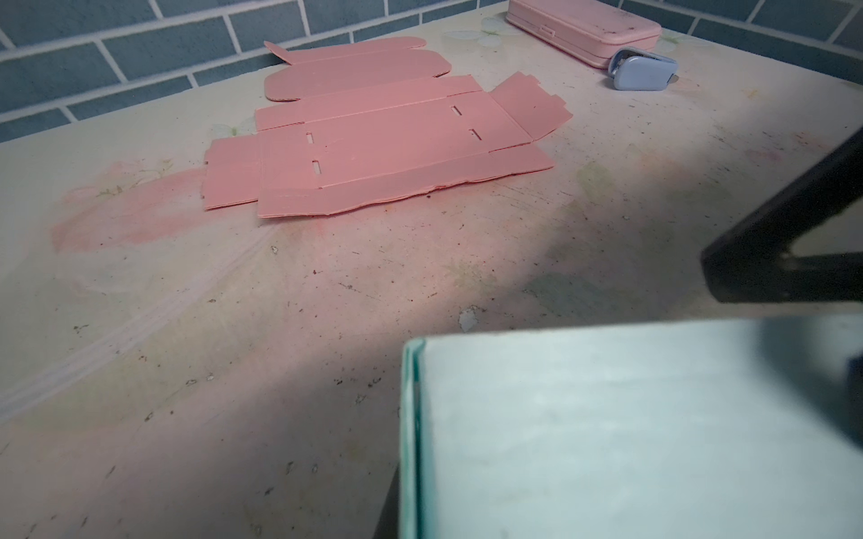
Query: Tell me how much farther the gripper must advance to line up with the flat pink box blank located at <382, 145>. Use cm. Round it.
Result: 24 cm ahead.
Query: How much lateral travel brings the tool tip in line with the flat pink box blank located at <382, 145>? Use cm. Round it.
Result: About 3 cm left.
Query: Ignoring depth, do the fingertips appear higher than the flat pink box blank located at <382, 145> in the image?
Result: No.
